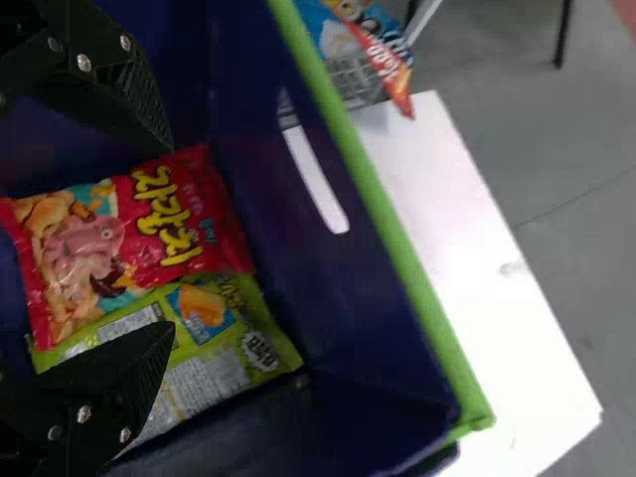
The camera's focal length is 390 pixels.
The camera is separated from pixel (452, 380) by 21.7 centimetres.
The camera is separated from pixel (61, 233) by 40.4 centimetres.
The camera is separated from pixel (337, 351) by 36.3 centimetres.
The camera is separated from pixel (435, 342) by 21.6 centimetres.
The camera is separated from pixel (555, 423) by 58.6 centimetres.
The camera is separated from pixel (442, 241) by 60.2 centimetres.
